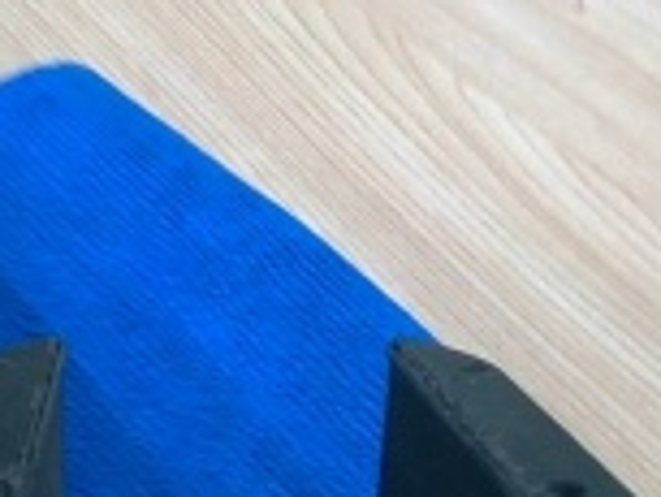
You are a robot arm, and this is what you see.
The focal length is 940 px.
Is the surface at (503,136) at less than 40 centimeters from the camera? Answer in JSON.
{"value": true}
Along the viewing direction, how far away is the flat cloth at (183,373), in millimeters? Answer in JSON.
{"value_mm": 166}
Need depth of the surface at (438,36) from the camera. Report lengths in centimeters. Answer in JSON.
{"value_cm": 28}
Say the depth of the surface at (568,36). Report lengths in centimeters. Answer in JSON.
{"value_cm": 28}
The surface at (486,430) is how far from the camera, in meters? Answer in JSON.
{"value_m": 0.08}
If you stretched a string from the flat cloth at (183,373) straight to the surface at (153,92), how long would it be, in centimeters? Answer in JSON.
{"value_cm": 11}
